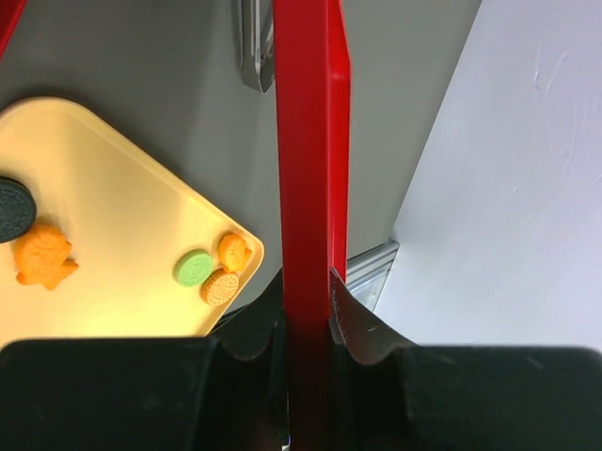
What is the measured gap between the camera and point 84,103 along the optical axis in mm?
248

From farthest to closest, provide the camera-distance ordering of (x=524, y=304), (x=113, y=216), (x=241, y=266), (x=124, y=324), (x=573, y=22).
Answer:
(x=524, y=304), (x=573, y=22), (x=241, y=266), (x=124, y=324), (x=113, y=216)

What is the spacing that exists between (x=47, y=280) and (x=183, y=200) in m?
0.126

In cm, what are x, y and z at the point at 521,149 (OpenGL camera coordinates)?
(37.0, 13.1, -62.5)

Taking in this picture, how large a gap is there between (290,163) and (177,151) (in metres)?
0.269

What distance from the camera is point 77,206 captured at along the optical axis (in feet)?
0.911

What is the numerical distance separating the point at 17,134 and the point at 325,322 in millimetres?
247

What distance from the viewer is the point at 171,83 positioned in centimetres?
28.5

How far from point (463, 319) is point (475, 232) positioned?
0.639 ft

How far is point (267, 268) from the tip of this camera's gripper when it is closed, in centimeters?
37.0

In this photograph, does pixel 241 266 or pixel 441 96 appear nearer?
pixel 241 266

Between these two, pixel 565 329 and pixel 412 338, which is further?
pixel 412 338

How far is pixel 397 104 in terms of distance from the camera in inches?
21.52

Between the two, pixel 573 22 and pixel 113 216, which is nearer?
pixel 113 216

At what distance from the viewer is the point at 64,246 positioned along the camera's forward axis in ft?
0.887

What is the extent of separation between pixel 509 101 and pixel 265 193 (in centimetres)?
47.1

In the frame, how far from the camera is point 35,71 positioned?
0.221 metres

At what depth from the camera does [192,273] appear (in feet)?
1.297

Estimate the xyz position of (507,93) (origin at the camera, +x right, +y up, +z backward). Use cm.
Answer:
(34.4, 22.6, -62.0)

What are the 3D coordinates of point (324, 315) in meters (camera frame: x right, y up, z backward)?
(0.005, -0.022, -0.090)

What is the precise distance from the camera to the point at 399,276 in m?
0.858

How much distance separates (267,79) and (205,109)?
0.219 ft

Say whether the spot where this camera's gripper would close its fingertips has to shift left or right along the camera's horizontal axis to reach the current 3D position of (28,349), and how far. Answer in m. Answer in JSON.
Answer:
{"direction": "left", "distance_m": 0.027}

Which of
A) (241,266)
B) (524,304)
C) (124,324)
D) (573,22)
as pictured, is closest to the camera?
(124,324)

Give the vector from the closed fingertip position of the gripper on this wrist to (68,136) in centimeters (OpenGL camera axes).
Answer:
(-16.4, 8.1, -10.0)

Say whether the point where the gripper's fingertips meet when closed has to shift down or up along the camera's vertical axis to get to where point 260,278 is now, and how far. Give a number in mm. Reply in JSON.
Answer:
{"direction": "down", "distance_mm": 54}

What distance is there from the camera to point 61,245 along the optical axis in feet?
0.879
